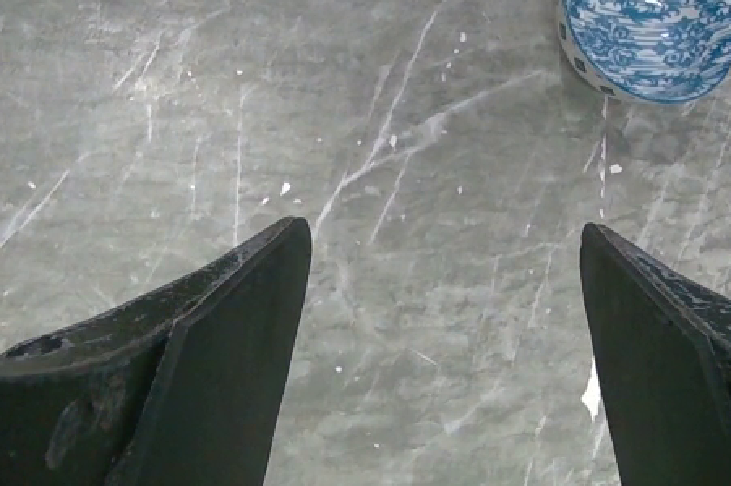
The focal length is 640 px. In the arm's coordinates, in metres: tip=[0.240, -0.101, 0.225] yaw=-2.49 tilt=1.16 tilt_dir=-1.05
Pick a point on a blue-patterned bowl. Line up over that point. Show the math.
Blue-patterned bowl: at (650, 18)
Spot straight below the gripper: (341, 291)
Error right in the image ≈ 0.193 m
Error up in the image ≈ 0.182 m
Image right, in the arm's axes = (cos(yaw), sin(yaw)) = (cos(-2.49), sin(-2.49)) = (-0.795, -0.606)
Image up, in the arm's axes = (-sin(yaw), cos(yaw)) = (0.606, -0.795)
Move = error right × image right + error up × image up = 0.193 × (-0.795, -0.606) + 0.182 × (0.606, -0.795) = (-0.043, -0.262) m
Goal = tip + move = (0.240, -0.101) + (-0.043, -0.262) = (0.197, -0.363) m
Distance to move = √((-0.043)² + (-0.262)²) = 0.266 m
Lined up before moving (within 0.02 m)? 0.266 ≥ 0.02, so no
